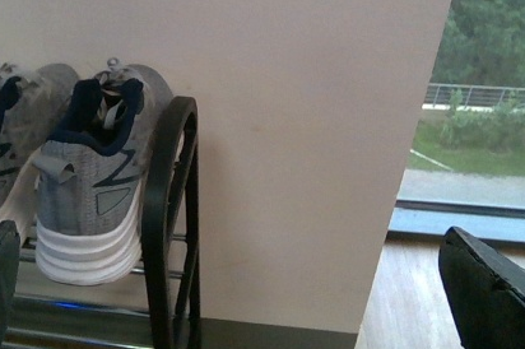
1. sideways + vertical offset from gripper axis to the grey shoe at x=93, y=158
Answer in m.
It's 0.076 meters to the left and 0.129 meters down.
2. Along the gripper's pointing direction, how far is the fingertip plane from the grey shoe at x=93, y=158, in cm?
Around 22.1 centimeters to go.
